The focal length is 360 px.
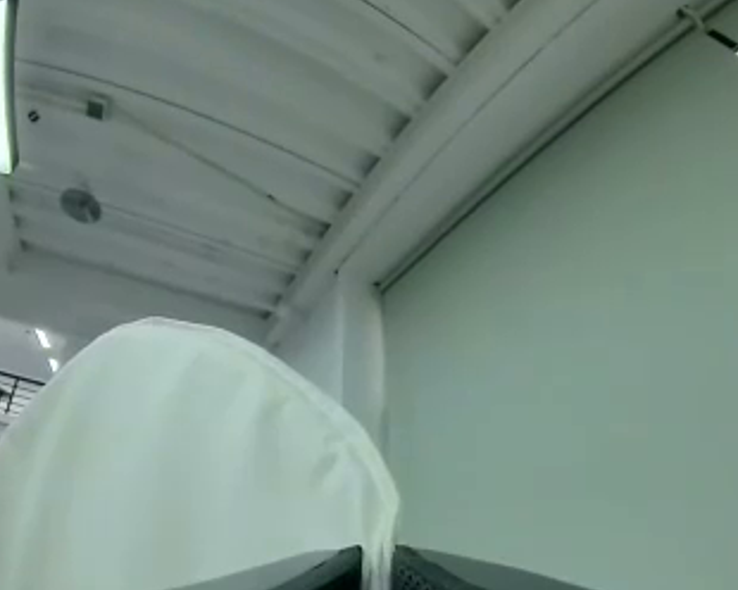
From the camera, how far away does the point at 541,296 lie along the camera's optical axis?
97.6 centimetres

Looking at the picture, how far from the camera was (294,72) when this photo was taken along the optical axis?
1.323 metres

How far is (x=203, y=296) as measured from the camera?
7.661 ft

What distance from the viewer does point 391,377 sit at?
58.55 inches

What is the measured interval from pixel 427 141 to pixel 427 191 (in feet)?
0.670

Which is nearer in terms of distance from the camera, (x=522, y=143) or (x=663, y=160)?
(x=663, y=160)

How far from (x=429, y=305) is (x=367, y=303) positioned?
0.429 m

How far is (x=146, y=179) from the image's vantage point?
161.7 cm

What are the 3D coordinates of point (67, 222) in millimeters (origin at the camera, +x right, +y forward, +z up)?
(-1676, 1735, 488)

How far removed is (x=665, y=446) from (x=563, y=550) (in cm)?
33.3

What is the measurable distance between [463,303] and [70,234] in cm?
217.4

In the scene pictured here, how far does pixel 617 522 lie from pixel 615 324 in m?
0.450

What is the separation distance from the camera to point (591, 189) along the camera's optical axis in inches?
37.25

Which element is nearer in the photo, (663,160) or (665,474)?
(665,474)

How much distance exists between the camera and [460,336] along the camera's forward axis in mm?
1210

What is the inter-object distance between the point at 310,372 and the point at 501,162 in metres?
1.272

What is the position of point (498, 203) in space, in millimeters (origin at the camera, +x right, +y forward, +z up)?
(464, 1286, 344)

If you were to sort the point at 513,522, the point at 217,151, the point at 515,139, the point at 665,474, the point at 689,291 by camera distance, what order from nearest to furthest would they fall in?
1. the point at 665,474
2. the point at 689,291
3. the point at 513,522
4. the point at 515,139
5. the point at 217,151

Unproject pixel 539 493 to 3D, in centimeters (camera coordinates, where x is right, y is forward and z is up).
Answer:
(42.3, 73.6, -47.2)

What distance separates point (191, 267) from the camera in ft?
6.939

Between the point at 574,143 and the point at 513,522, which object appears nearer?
the point at 513,522

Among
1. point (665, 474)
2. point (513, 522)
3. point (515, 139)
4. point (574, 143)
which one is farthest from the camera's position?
point (515, 139)

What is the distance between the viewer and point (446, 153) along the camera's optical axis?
4.410 ft
